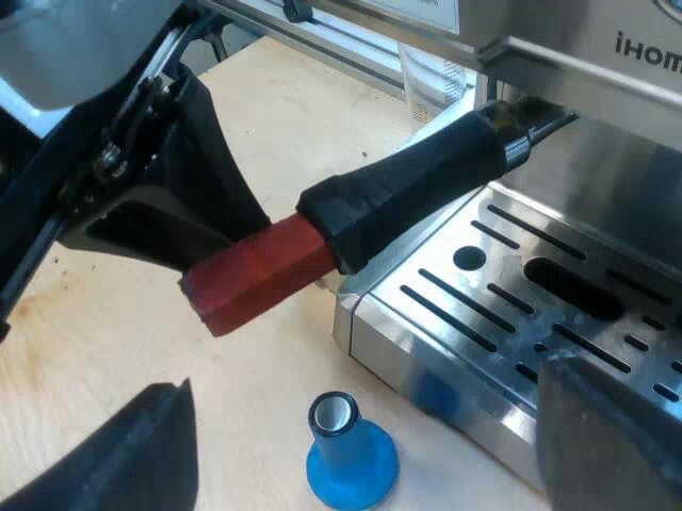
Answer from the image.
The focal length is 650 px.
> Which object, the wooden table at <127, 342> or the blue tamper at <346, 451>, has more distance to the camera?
wooden table
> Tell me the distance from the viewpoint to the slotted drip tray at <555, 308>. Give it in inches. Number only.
13.6
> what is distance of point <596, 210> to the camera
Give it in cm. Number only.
36.0
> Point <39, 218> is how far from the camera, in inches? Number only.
6.8
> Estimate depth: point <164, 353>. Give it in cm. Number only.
43.8
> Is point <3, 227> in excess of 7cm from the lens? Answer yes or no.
Yes.
